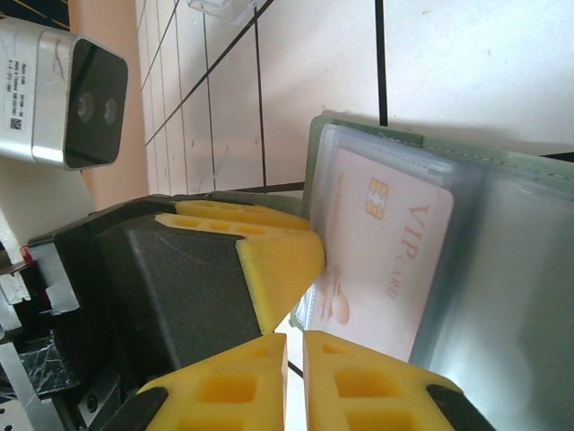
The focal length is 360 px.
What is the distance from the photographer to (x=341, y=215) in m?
0.127

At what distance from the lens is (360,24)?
12.8 cm

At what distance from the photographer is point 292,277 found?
0.126m

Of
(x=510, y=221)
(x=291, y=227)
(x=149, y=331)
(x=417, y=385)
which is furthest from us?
(x=291, y=227)

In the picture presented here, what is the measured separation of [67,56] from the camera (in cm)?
10.9

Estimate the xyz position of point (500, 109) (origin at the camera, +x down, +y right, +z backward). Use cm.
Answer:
(-2.7, 5.3, -8.7)

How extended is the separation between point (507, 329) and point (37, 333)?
0.425 ft

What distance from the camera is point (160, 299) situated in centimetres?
11.2

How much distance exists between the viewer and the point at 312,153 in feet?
0.519

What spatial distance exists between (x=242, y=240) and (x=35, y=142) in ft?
0.245

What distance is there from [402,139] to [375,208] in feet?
0.080

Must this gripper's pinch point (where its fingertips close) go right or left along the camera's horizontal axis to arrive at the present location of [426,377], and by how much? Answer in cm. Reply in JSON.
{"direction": "right", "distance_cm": 2.4}

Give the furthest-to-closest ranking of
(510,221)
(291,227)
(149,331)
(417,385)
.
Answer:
(291,227), (149,331), (510,221), (417,385)

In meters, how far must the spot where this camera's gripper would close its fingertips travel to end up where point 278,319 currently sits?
0.029

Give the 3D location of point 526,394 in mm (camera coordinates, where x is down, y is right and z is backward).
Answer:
(42, 57, -84)

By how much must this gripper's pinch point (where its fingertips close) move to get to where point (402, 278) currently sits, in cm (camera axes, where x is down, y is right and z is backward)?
(-1.7, 3.2, -1.1)

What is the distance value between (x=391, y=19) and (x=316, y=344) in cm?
10.4

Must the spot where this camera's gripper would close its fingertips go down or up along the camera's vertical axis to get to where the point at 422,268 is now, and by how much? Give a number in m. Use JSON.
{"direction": "up", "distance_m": 0.021}

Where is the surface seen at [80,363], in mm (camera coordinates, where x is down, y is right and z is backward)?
(43, -62, -105)

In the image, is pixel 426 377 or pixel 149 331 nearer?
pixel 426 377

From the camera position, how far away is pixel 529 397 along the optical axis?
8.3 centimetres

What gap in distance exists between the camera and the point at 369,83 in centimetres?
12.7

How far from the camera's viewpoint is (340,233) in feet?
0.423

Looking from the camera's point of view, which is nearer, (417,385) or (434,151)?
(417,385)

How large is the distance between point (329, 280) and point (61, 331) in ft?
0.293

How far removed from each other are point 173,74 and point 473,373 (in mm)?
412
